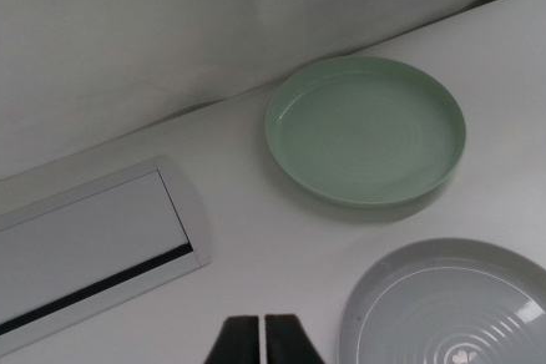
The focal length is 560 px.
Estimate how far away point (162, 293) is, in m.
0.460
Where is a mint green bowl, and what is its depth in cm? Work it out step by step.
Location: (367, 126)
Edge pixels: (266, 132), (465, 132)
Span in pixels = 465 − 266 = 199 px
True span ≈ 18.6 cm
Depth = focal length × true span / span in pixels = 560 × 18.6 / 199 = 52.3 cm
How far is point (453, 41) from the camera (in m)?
0.599
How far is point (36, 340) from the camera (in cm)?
43.9
